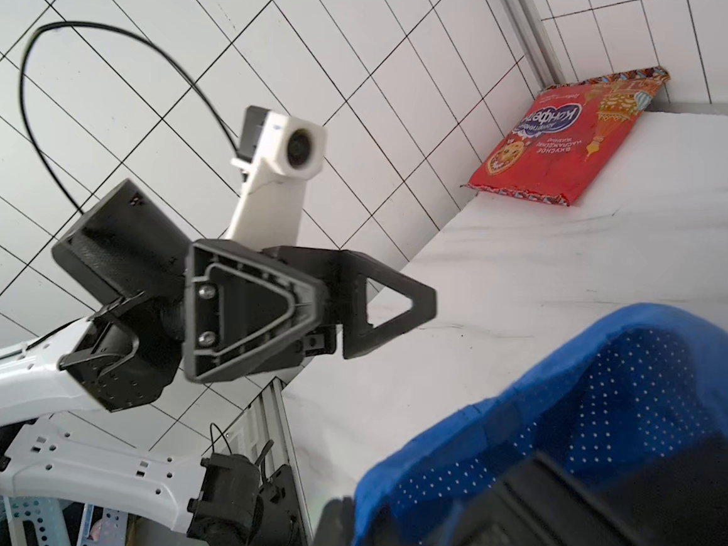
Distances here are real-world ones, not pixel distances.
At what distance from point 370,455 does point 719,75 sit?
633 mm

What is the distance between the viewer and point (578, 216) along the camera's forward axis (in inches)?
22.85

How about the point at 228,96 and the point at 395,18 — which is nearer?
the point at 228,96

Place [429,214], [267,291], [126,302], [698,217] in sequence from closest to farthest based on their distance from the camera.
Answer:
[267,291] → [126,302] → [698,217] → [429,214]

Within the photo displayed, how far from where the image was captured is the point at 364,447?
570 mm

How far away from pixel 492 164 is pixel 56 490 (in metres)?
0.720

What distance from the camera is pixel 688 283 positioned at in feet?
1.412

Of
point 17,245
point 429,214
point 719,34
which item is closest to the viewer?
point 719,34

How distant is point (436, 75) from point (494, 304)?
0.385 meters

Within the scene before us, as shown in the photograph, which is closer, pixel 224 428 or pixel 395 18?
pixel 395 18

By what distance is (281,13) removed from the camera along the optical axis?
0.615m

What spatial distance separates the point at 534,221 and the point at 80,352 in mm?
578

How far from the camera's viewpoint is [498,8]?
72.3 cm

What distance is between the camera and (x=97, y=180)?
60.3 cm

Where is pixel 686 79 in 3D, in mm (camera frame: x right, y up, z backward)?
(435, 243, -582)

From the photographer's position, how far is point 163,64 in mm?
584

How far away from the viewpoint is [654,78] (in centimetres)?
60.7

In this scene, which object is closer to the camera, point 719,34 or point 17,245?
point 719,34

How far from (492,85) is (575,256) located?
0.370m

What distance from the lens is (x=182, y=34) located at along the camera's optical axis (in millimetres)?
581

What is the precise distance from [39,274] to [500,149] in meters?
0.754

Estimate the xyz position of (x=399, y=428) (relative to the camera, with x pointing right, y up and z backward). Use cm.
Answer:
(4.6, -19.0, -55.2)

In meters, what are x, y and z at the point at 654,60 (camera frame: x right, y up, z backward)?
(0.404, 0.276, -0.601)
